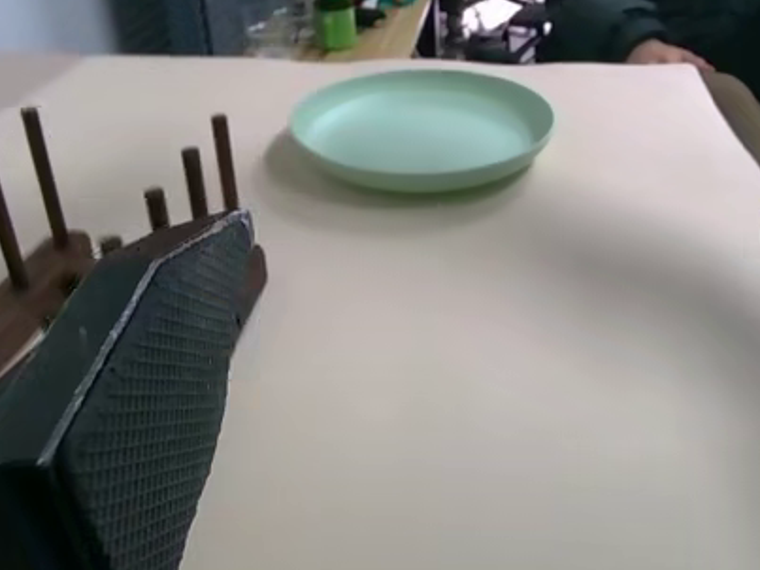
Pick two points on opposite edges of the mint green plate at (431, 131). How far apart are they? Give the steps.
True size ≈ 18.8 cm
Opposite edges: (291, 131), (551, 131)
Size in pixels = 551 - 291 = 260 px
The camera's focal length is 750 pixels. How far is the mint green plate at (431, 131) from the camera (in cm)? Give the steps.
Depth = focal length * true size / size in pixels = 750 * 18.8 / 260 = 54.2 cm
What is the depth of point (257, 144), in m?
0.557
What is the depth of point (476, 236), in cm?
43.9
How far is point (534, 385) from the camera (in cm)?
32.7
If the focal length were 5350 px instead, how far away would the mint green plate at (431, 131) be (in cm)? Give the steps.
Depth = focal length * true size / size in pixels = 5350 * 18.8 / 260 = 386.8 cm
